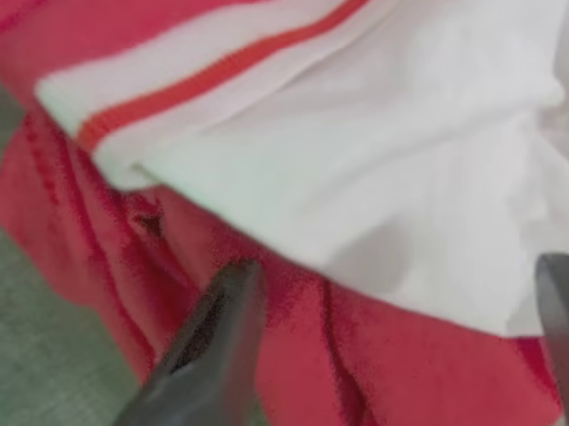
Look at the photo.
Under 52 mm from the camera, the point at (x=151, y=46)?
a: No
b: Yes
a
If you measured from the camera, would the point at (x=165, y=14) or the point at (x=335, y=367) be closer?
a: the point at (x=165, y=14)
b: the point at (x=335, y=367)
a
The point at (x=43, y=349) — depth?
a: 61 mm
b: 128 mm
b
